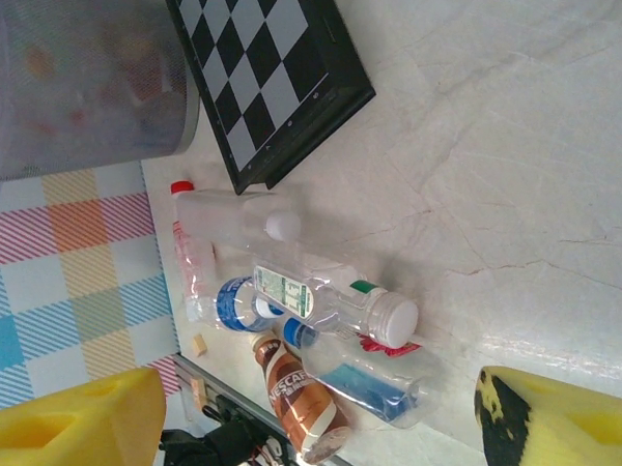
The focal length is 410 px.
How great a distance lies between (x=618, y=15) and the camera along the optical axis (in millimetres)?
194

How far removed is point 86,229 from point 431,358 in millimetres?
688

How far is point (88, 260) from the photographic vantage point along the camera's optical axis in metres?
0.767

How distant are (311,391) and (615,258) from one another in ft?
0.981

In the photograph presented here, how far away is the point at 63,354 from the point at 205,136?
511 mm

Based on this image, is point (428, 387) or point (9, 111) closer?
point (428, 387)

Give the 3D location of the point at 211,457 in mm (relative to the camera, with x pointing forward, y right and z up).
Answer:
(553, -136, -308)

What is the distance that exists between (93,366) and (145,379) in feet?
2.687

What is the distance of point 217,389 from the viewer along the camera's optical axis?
0.701 meters

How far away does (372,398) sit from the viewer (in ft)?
1.002

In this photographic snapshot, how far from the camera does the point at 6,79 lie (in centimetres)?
38.3

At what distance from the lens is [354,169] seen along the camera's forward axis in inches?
13.72

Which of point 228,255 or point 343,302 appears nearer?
point 343,302

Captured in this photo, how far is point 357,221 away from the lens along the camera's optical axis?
35.9cm

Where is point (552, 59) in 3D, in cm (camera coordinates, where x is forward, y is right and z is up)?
(21.9, 13.1, 9.4)

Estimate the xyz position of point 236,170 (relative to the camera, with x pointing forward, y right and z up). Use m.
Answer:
(0.420, -0.076, 0.064)

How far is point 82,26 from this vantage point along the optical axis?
43.8 centimetres

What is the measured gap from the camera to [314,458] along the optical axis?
1.307ft

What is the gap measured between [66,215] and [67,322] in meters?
0.197

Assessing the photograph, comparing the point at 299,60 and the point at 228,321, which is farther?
the point at 228,321

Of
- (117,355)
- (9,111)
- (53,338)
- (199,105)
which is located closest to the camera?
(9,111)

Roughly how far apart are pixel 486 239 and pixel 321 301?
0.448 ft

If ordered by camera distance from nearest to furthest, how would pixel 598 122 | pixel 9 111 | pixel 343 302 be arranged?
1. pixel 598 122
2. pixel 343 302
3. pixel 9 111
